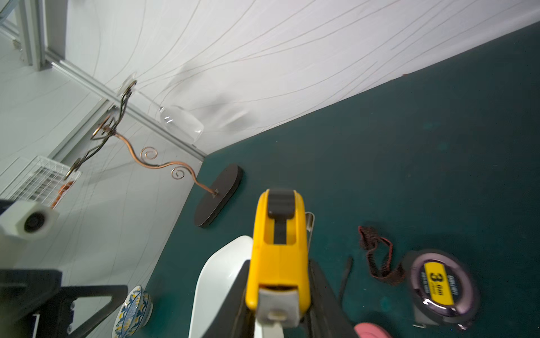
(1) the depth at the spot at pixel [263, 69] (inches)?
Solution: 18.7
(2) Do you think the spot at pixel [224, 99] or the spot at pixel [282, 316] is closer to the camera?
Solution: spot at pixel [282, 316]
(3) Quick one: depth of the spot at pixel [236, 254] (inches)?
Solution: 15.7
(4) So how far away from us is the spot at pixel [62, 82] in this picture (inches)?
Solution: 23.8
(5) How far into the scene is the spot at pixel [338, 17], counting from the camera (inches)?
Solution: 14.0
(6) the depth at the spot at pixel [356, 124] (inches)?
Solution: 16.2
